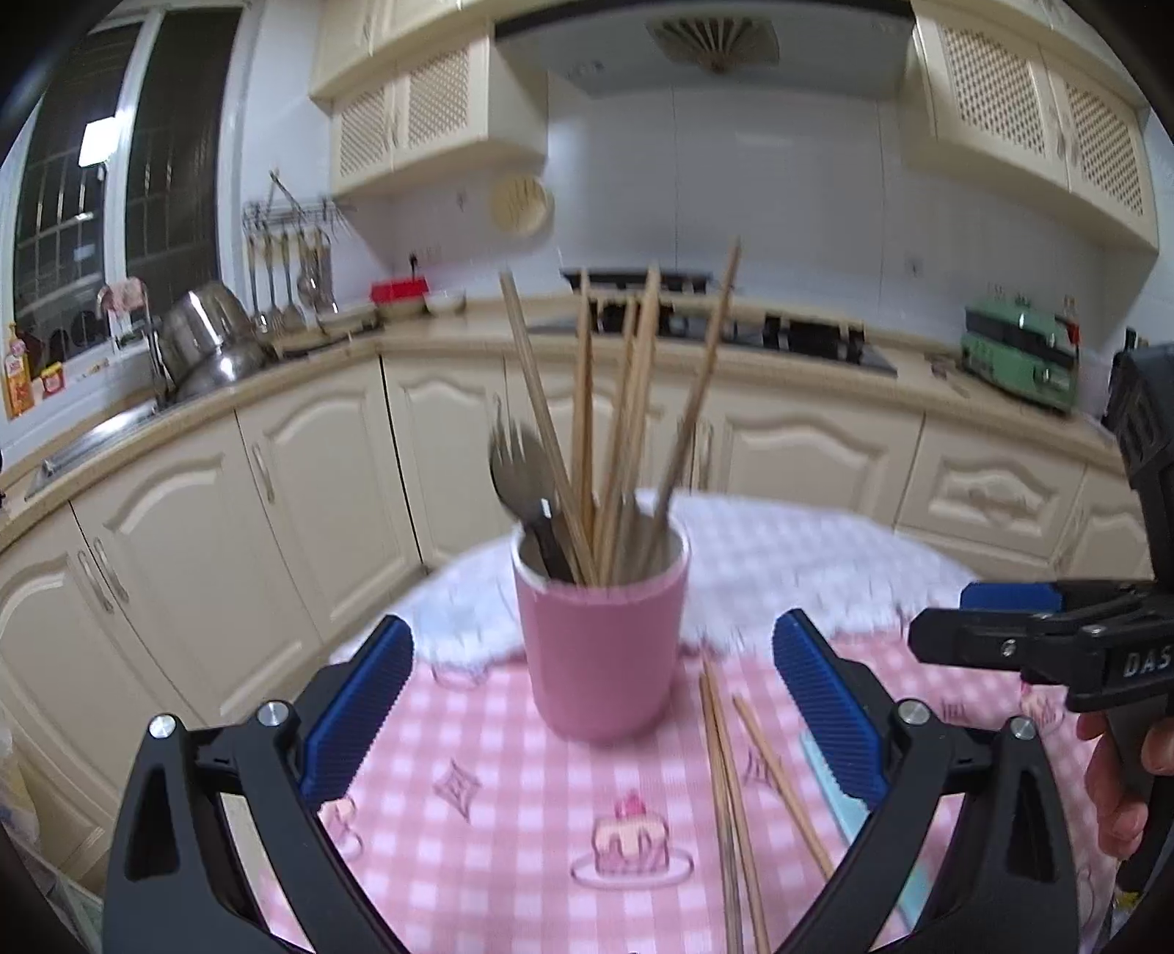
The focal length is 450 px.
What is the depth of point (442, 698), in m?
0.244
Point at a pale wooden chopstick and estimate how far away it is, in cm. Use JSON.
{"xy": [780, 780], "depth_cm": 18.7}
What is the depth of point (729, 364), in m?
0.713
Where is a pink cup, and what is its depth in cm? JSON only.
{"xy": [601, 650], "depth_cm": 18.3}
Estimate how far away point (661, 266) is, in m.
1.219
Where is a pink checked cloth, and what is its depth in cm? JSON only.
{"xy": [462, 826], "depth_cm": 17.1}
